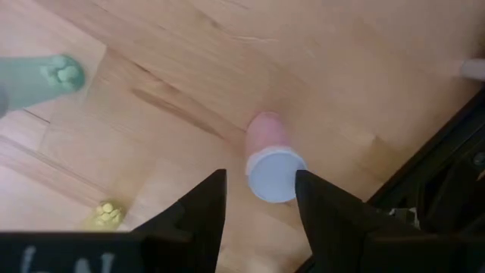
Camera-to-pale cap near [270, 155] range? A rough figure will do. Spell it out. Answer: Eleven centimetres
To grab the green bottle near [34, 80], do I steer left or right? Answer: Left
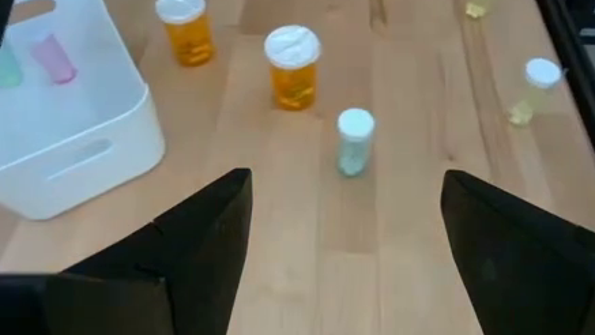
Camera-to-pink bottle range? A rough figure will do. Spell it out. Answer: Forty-one centimetres
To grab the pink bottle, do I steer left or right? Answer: Left
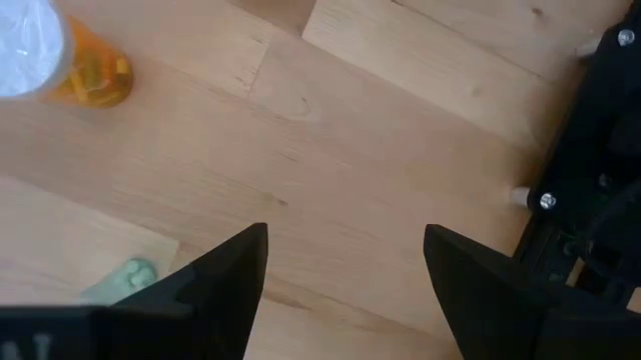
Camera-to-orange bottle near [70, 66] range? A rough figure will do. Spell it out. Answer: Thirteen centimetres
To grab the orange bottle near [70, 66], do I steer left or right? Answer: Left
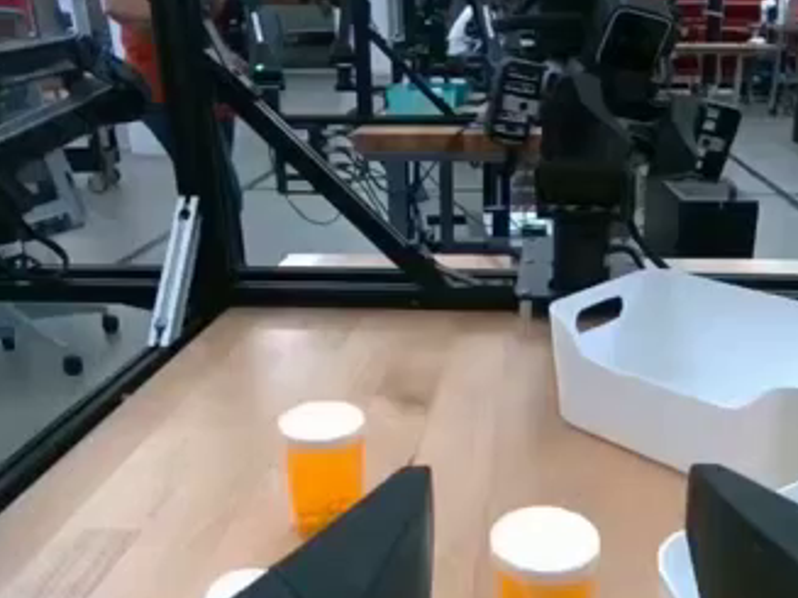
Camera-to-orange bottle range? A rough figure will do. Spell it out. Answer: Thirty-two centimetres
